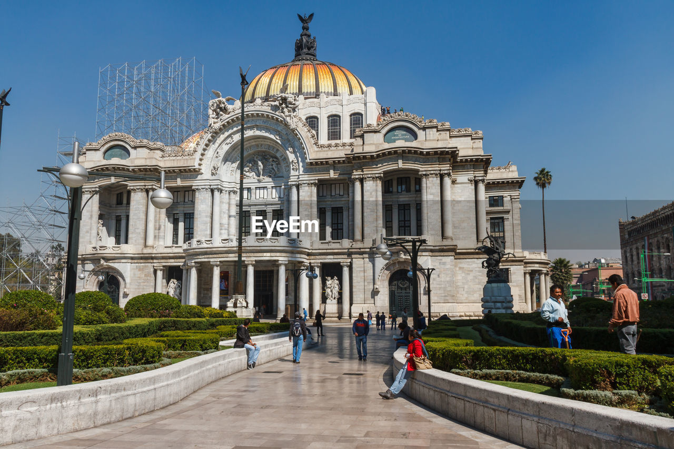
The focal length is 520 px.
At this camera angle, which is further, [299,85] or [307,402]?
[299,85]

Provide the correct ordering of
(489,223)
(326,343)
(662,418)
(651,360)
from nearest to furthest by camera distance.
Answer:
(662,418) → (651,360) → (326,343) → (489,223)

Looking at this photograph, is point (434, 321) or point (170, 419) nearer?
point (170, 419)

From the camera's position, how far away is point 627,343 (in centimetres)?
962

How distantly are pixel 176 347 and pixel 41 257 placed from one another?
169ft

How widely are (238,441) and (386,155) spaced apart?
42474 millimetres

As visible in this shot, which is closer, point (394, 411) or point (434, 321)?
point (394, 411)

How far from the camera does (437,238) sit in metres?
48.2

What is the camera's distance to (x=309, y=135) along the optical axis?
53.4 m

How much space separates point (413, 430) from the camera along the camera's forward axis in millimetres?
9086

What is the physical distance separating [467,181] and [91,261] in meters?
39.3

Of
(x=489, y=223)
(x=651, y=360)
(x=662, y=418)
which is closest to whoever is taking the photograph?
(x=662, y=418)

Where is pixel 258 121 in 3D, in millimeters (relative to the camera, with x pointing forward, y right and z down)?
(54531, -8239, -10747)

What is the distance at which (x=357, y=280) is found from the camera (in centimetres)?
4869

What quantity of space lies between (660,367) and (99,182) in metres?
56.4

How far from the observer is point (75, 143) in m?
10.9

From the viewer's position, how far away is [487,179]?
210ft

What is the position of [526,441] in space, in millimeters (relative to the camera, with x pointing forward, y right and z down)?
(7848, 2859, 3268)

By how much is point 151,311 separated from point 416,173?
29.1 meters

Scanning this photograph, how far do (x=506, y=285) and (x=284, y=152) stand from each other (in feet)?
95.5

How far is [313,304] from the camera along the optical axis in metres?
50.7

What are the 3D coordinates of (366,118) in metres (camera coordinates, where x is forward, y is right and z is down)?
(64.62, 3.62, -13.19)

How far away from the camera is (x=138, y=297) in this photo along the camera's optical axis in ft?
109
